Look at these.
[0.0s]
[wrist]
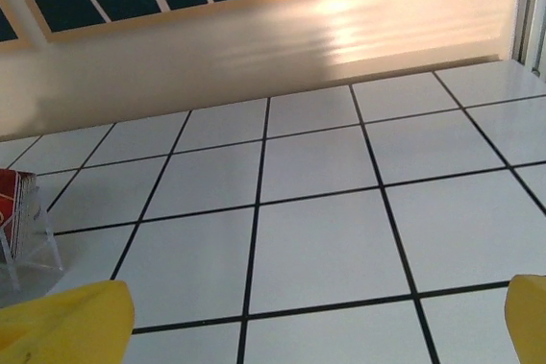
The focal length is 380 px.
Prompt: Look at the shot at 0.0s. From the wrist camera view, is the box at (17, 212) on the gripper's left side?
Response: Yes.

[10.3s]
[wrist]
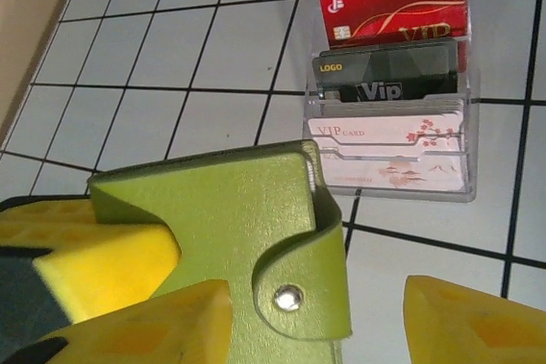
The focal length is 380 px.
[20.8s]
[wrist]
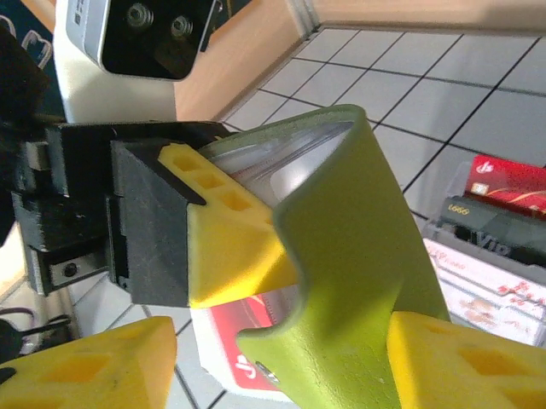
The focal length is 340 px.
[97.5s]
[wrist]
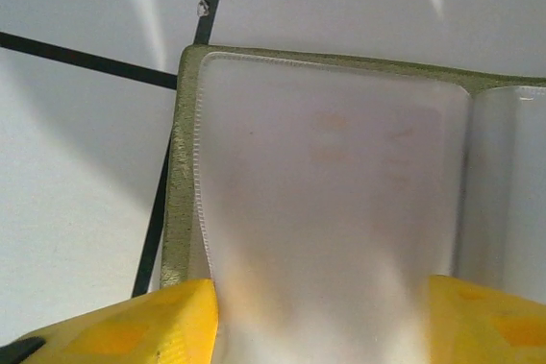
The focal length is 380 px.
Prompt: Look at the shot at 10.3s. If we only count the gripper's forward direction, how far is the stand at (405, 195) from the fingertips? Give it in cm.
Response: 15.2 cm.

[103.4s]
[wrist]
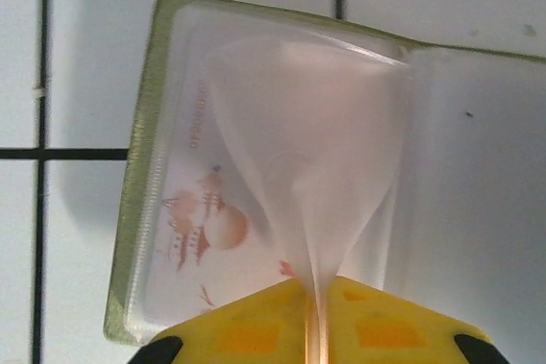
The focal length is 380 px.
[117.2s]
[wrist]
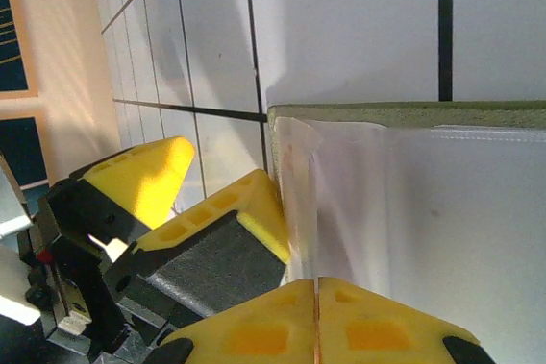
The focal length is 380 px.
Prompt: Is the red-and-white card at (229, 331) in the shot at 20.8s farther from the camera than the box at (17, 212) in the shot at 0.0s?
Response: No.

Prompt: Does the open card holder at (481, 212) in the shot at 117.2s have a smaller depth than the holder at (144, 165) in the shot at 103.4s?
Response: Yes.

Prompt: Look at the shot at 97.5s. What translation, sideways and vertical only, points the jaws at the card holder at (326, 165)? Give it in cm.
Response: Right: 0.3 cm, up: 2.7 cm.

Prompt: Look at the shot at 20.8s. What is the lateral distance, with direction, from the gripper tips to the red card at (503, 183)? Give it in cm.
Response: Right: 17.9 cm.

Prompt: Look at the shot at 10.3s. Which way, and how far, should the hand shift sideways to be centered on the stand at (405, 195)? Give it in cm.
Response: Right: 6.4 cm.

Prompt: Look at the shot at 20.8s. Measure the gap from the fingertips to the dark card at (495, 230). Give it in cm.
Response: 24.1 cm.

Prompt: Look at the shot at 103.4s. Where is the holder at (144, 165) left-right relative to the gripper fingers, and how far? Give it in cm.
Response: Left: 5.4 cm.

